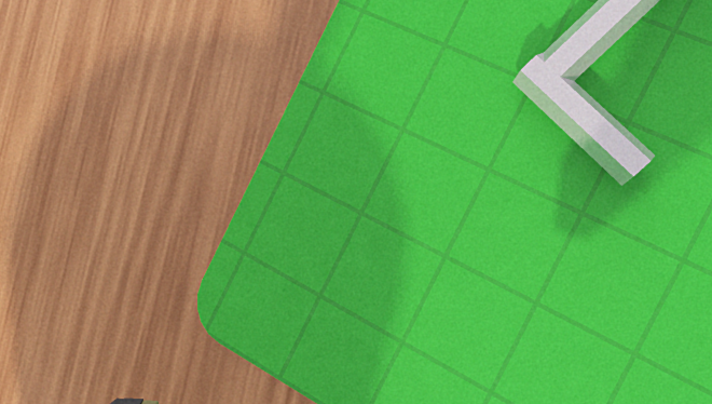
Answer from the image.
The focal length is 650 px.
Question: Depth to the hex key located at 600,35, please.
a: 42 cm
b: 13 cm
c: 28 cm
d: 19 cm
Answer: b

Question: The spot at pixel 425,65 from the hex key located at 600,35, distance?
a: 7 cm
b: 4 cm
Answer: b

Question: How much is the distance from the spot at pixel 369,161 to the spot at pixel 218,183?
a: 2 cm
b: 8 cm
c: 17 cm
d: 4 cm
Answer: d

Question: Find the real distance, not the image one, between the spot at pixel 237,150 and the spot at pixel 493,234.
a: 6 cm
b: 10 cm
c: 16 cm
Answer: a

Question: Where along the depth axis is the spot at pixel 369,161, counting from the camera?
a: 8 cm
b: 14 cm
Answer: b

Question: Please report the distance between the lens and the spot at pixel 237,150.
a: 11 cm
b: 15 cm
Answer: b

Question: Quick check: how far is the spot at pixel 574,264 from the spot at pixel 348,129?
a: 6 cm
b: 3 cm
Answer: a

